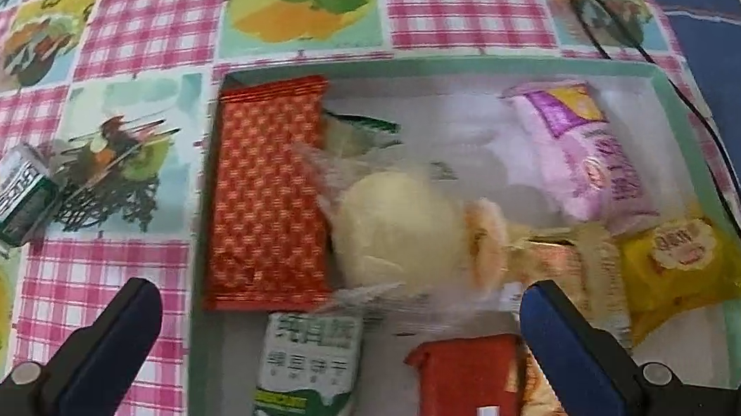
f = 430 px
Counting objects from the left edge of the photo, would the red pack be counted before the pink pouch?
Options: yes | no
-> yes
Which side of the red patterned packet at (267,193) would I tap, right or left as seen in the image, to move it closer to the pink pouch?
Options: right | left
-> left
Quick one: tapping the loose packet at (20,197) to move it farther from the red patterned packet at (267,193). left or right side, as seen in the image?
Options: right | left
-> right
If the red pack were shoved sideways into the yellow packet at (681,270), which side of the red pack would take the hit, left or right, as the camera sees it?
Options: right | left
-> right
